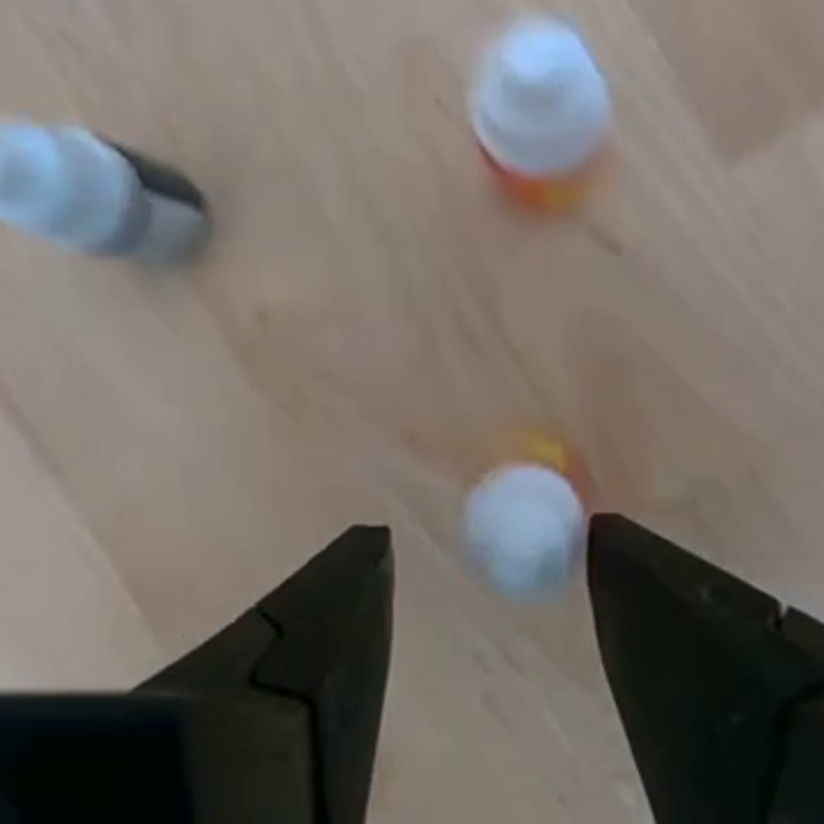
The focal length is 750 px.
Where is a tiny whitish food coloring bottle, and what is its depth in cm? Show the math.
Location: (62, 184)
Edges: (61, 241), (98, 137)
Size in pixels = sqrt((98 - 61)^2 + (241 - 137)^2) = 110 px
Actual size: about 1.6 cm
Distance = focal length * actual size / size in pixels = 750 * 1.6 / 110 = 10.9 cm
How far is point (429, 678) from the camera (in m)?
0.143
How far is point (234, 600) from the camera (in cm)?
14.8
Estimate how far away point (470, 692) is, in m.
0.142
